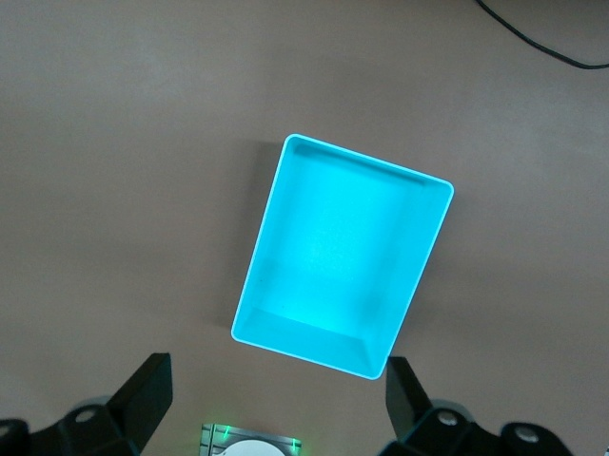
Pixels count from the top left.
| the spot at column 229, row 274 distance from viewpoint | 642 mm |
| the empty turquoise bin at column 338, row 246 camera distance | 622 mm |
| the spot at column 112, row 293 depth estimate | 657 mm |
